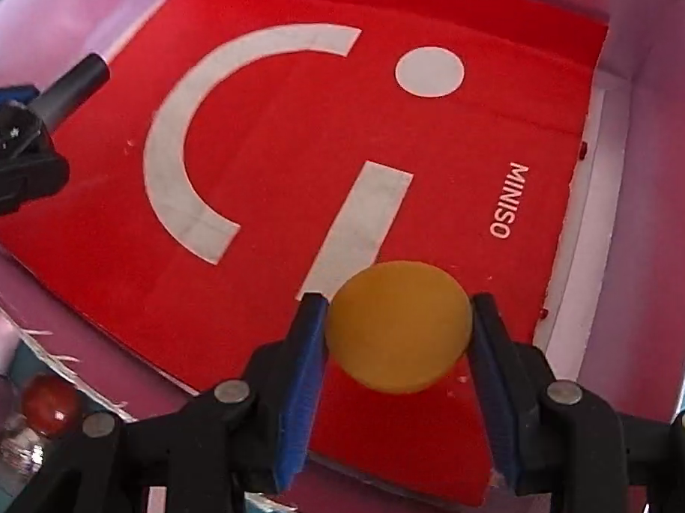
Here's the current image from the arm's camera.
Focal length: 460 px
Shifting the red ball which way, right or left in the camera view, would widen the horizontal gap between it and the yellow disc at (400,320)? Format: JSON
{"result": "left"}
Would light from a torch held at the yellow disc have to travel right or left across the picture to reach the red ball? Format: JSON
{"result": "left"}
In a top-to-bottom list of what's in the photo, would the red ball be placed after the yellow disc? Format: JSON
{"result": "yes"}
